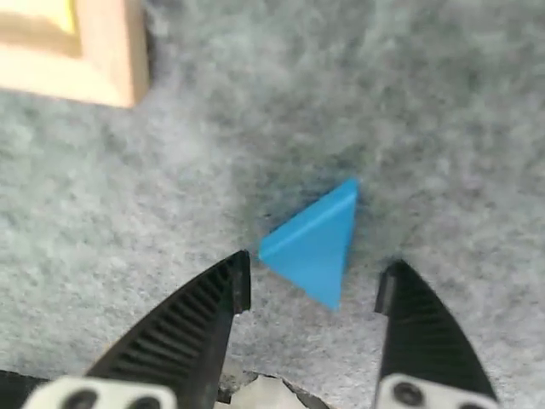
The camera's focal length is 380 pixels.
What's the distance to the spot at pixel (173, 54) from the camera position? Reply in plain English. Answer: It's roughly 8.4 cm from the lens.
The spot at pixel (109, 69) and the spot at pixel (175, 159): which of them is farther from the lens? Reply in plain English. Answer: The spot at pixel (175, 159) is the more distant one.
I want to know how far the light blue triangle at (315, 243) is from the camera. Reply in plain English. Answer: It's roughly 10.2 cm from the lens.
